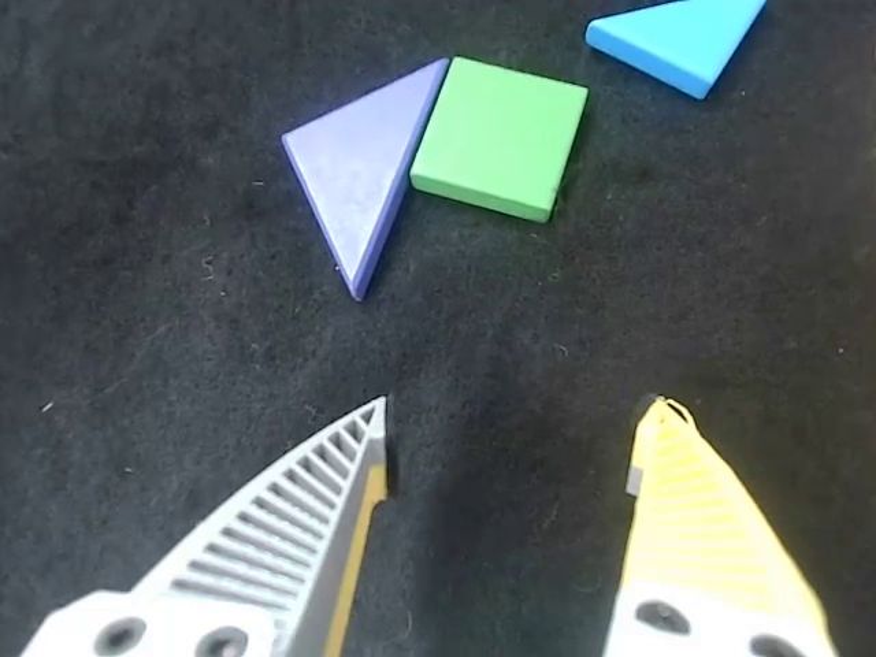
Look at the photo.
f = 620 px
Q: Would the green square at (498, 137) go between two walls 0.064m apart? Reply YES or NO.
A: YES
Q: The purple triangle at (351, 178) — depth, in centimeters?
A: ~16.1cm
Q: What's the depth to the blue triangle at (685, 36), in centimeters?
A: ~16.1cm
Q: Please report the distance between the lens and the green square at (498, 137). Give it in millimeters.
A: ~158mm
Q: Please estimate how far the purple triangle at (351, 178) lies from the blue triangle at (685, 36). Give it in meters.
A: ~0.094m
